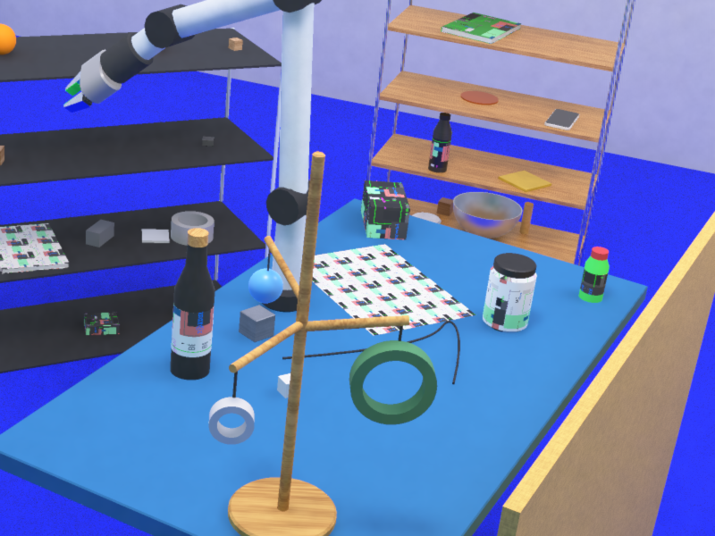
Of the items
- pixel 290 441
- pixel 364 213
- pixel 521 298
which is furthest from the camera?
pixel 364 213

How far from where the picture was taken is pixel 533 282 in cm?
215.3

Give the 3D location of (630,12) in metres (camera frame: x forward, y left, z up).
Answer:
(3.434, -0.726, 0.679)

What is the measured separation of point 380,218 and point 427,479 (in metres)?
0.78

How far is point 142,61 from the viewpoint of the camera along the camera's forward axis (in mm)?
2180

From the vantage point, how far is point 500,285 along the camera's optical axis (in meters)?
2.15

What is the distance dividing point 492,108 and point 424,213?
37.5cm

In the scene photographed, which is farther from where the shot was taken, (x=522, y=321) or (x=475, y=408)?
(x=522, y=321)

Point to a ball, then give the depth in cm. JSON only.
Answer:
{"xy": [265, 286], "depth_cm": 157.7}

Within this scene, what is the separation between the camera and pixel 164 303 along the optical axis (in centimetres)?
349.4

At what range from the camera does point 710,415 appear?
3.28 m

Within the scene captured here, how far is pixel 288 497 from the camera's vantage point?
1.64m

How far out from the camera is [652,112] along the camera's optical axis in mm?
4879

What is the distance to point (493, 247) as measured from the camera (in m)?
2.49

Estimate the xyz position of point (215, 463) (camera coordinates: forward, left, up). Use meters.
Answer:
(1.754, 0.192, -0.265)

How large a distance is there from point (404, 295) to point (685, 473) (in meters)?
1.11

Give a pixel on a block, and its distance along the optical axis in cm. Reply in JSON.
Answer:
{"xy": [256, 323], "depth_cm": 204.6}

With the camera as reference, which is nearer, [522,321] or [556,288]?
[522,321]

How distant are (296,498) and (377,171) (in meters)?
2.94
